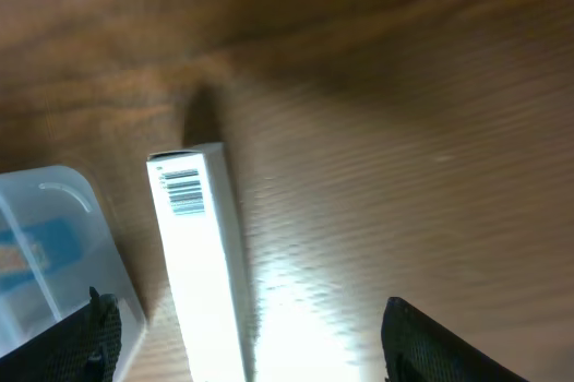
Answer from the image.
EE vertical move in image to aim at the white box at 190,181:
up
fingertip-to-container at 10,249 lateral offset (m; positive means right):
-0.100
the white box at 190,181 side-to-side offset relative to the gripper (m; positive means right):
-0.023
